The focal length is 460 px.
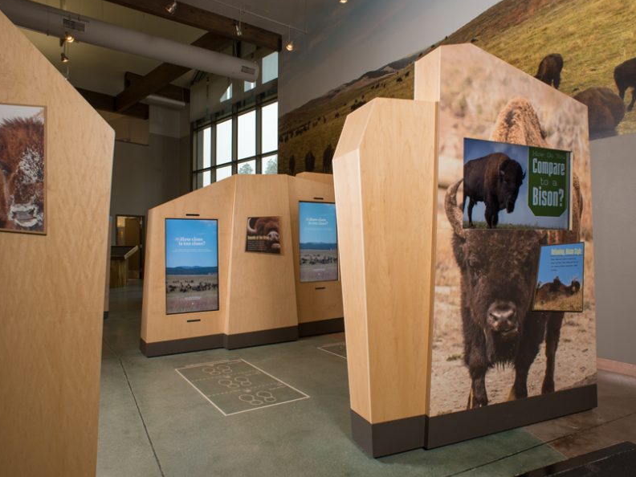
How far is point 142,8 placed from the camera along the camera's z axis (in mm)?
10541

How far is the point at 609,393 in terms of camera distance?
4.20 meters

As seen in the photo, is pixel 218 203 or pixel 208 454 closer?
pixel 208 454

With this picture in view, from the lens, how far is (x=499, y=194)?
3.30 m

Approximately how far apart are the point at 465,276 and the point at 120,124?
1782 cm

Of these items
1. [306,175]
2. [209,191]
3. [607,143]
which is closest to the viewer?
[607,143]

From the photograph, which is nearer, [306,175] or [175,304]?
[175,304]

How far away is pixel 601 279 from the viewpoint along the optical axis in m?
5.13

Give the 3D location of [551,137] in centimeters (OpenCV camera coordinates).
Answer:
(181, -78, 354)

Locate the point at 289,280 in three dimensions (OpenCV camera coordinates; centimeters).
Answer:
(-39, 58, 642)

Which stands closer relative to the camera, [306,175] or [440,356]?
[440,356]

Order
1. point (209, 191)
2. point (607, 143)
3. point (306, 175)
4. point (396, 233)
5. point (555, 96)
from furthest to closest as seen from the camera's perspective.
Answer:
point (306, 175) > point (209, 191) > point (607, 143) > point (555, 96) > point (396, 233)

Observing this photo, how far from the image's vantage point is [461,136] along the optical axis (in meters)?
3.15

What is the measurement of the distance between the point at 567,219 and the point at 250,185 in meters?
3.89

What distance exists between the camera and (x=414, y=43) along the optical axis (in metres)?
8.51

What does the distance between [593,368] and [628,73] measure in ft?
11.4

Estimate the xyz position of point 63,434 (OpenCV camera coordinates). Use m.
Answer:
(-0.96, 0.74, 1.79)

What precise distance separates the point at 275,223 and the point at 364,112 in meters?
3.43

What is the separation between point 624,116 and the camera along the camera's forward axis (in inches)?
202

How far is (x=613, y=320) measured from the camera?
4992mm

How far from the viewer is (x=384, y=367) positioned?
3014 millimetres

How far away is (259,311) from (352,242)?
11.2 ft

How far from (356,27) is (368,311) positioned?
8.64 metres
